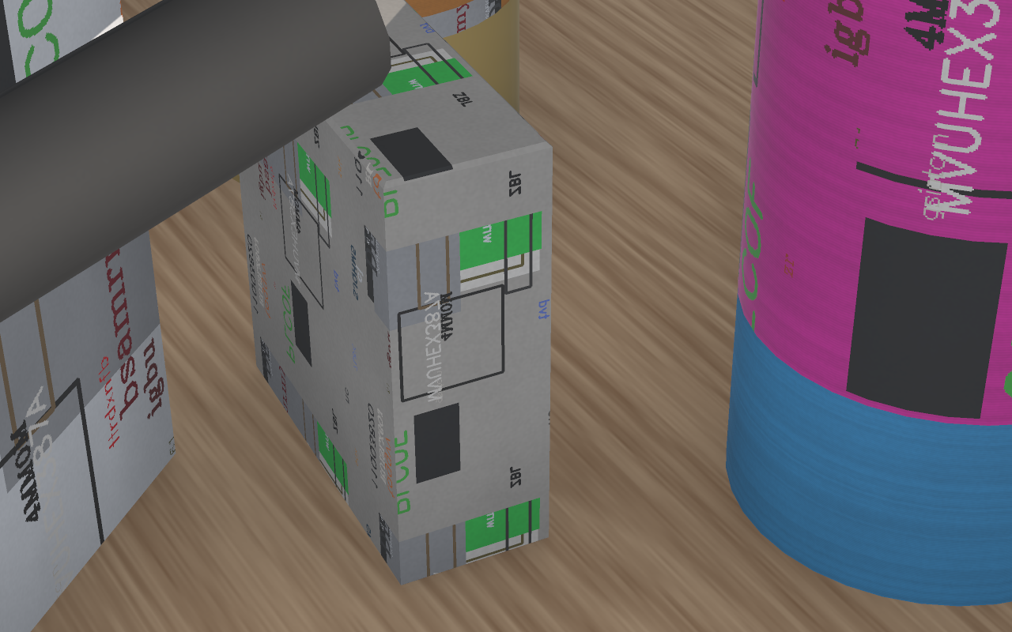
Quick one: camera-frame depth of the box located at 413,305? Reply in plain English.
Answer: I'd estimate 33.3cm.
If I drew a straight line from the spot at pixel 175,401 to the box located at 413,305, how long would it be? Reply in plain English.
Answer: I'd say 9.5cm.
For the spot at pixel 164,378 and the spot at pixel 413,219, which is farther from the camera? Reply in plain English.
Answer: It's the spot at pixel 164,378.
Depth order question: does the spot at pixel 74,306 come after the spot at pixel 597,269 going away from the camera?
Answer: nope
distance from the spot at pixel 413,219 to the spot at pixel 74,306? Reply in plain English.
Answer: It comes to 6.4cm.
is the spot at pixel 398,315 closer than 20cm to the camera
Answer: nope
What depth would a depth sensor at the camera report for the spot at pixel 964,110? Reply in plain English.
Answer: The camera is 30.7cm from the spot at pixel 964,110.
